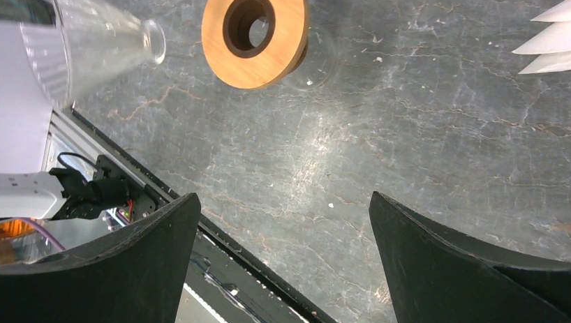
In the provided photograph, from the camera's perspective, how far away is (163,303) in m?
0.108

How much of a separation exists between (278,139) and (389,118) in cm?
16.4

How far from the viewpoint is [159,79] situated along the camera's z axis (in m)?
0.560

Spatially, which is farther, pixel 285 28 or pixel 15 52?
pixel 15 52

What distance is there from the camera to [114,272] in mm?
77

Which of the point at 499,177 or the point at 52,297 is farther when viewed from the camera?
the point at 499,177

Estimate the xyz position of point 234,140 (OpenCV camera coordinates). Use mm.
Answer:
(-82, -34, 493)

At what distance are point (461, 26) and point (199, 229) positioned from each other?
49.8 cm

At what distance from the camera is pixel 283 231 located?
46.8cm

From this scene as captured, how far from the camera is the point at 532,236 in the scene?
1.055 ft

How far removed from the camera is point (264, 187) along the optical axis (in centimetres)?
47.5

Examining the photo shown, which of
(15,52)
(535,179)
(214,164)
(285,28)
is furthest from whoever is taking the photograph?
(15,52)

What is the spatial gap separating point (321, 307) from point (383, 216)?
37.4cm

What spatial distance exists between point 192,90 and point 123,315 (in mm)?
488

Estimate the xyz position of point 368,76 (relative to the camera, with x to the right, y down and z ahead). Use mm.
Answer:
(106, -109, 386)

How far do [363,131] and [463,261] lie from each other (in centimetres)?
33.6

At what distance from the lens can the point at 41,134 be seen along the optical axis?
0.752 metres

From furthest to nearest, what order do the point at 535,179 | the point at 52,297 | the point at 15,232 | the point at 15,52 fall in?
the point at 15,232, the point at 15,52, the point at 535,179, the point at 52,297

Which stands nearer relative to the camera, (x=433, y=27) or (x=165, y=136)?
(x=433, y=27)

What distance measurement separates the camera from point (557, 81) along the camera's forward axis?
0.987 feet

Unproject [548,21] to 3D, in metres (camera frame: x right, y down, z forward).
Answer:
(0.262, -0.139, 0.296)

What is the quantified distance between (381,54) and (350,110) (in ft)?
0.260

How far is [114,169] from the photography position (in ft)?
2.084
